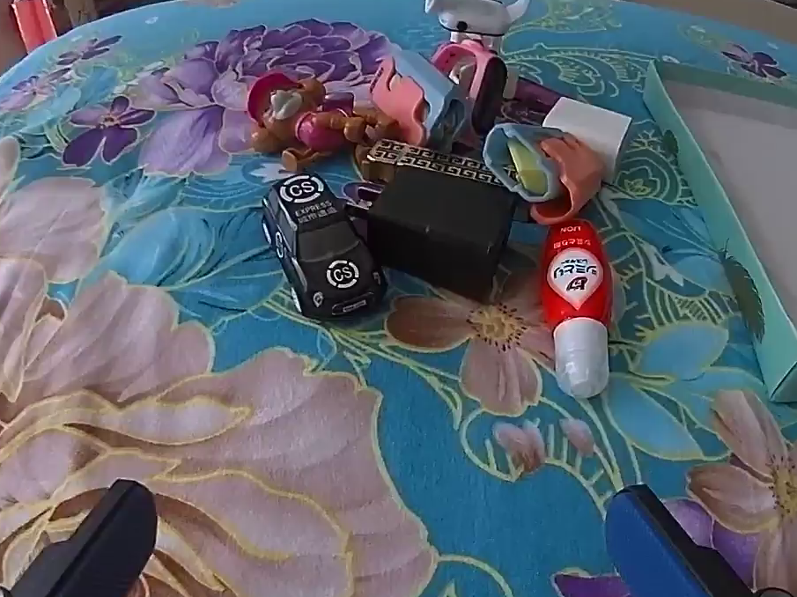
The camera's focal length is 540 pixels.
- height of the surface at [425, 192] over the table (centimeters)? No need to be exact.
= 2
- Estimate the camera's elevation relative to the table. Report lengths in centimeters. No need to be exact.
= 16
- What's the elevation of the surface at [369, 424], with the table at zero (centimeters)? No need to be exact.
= 0
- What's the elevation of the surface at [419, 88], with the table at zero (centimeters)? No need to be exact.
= 3
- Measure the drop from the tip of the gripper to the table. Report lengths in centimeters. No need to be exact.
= 4
